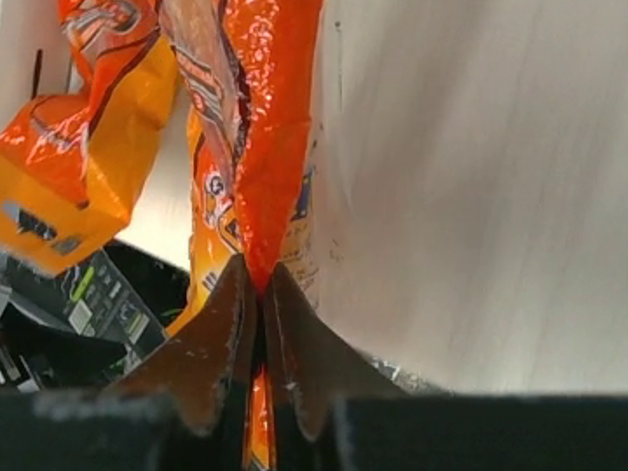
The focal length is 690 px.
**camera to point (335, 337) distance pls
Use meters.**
Roughly 0.096 meters from the viewpoint.

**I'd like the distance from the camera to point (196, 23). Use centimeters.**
The depth is 11.3 centimeters.

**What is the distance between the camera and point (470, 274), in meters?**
I'd estimate 0.175 meters.

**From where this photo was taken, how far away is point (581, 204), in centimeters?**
About 15.9 centimeters from the camera.

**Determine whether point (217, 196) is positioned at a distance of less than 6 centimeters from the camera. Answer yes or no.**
No

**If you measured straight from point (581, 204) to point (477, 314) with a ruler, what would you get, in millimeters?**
37 millimeters

